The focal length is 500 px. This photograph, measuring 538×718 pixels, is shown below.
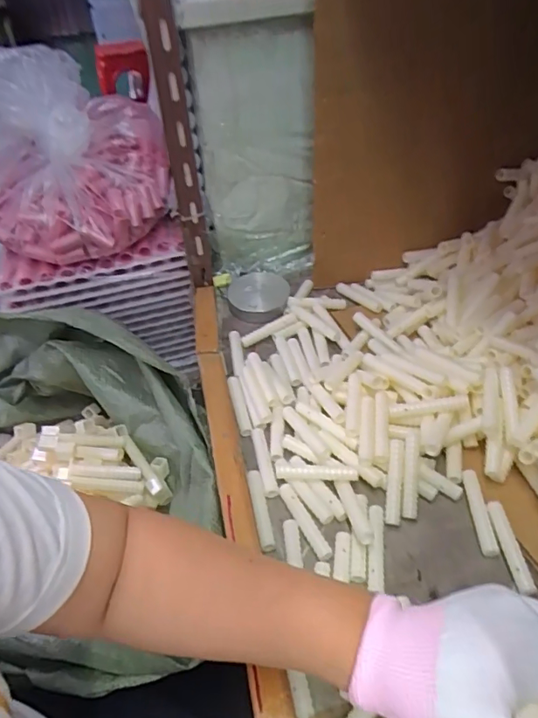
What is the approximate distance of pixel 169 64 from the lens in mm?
516

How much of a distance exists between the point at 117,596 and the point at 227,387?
27.6 cm

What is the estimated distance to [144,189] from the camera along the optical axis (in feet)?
2.371

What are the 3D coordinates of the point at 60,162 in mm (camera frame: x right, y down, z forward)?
(-301, -285, 720)

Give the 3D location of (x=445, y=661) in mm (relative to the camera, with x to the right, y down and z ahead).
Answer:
(83, 143, 235)

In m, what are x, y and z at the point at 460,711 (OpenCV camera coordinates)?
(0.088, 0.162, 0.228)

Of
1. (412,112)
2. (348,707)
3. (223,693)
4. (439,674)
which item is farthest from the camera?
(412,112)

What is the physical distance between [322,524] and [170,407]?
0.708 feet

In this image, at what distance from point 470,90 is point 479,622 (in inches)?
25.20

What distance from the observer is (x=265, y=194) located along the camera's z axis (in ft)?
2.375

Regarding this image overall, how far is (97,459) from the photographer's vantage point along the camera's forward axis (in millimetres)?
600

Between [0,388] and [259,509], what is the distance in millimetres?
507

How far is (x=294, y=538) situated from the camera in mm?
456

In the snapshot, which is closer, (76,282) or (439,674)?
(439,674)

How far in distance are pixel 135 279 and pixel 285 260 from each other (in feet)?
0.762

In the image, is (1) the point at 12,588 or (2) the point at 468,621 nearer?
(2) the point at 468,621

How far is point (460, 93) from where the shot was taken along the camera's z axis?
0.659 meters

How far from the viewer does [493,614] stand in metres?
0.237

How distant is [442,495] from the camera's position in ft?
1.582

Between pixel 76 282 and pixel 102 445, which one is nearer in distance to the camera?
pixel 102 445

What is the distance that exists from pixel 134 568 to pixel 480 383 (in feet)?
1.240

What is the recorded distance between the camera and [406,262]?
695 millimetres

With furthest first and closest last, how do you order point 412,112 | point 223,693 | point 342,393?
point 412,112, point 342,393, point 223,693
